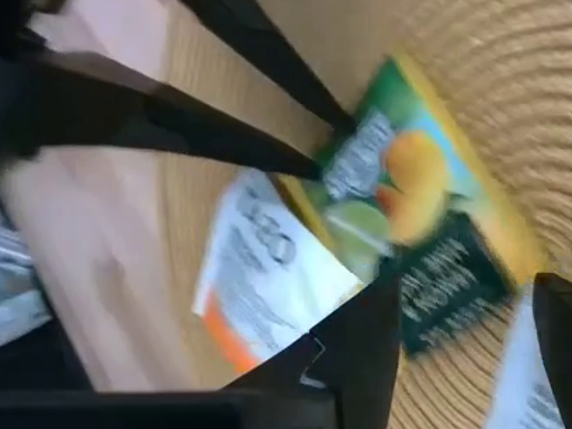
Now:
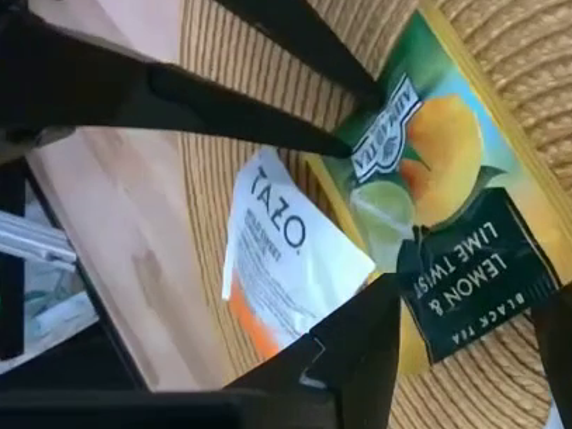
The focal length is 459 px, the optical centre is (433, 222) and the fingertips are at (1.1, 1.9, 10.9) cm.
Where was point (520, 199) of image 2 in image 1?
[481, 221]
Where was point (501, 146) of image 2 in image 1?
[464, 176]
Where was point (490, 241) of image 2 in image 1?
[461, 257]
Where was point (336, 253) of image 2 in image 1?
[322, 269]
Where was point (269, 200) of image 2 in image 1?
[256, 219]
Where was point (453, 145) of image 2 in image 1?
[423, 174]
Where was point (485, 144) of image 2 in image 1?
[451, 173]
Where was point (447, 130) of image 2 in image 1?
[418, 160]
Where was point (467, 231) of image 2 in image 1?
[438, 248]
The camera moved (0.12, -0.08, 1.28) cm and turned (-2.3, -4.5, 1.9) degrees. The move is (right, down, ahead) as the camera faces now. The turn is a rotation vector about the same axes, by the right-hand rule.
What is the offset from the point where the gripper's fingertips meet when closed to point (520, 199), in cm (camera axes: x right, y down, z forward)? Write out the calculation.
Same point in image 1: (481, 221)
Lens distortion: small
Without the rotation = (481, 221) rotated by (2.3, 4.5, -1.9) degrees = (518, 200)
Shift in x = 518 − 520 = -2 px, too small to triangulate
Depth ≈ 9.9 cm
Right of the camera = (x − centre x) × depth ÷ focal length = (520 − 433) × 9.9 ÷ 459 = 1.9 cm
Down from the camera = (y − centre y) × depth ÷ focal length = (199 − 222) × 9.9 ÷ 459 = -0.5 cm
Offset = (right, down, depth) − fingertips = (1.9, -0.5, 9.9) − (1.1, 1.9, 10.9) = (0.8, -2.4, -1.0) cm
Would the fingertips close on that exact spot? no
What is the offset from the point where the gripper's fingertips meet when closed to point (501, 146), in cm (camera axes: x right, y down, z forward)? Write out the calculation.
Same point in image 1: (464, 176)
Lens distortion: small
Without the rotation = (464, 176) rotated by (2.3, 4.5, -1.9) degrees = (499, 155)
Shift in y = 155 − 146 = 9 px, too small to triangulate
Depth ≈ 10.1 cm
Right of the camera = (x − centre x) × depth ÷ focal length = (501 − 433) × 10.1 ÷ 459 = 1.5 cm
Down from the camera = (y − centre y) × depth ÷ focal length = (146 − 222) × 10.1 ÷ 459 = -1.7 cm
Offset = (right, down, depth) − fingertips = (1.5, -1.7, 10.1) − (1.1, 1.9, 10.9) = (0.4, -3.6, -0.8) cm
Would the fingertips close on that exact spot? no
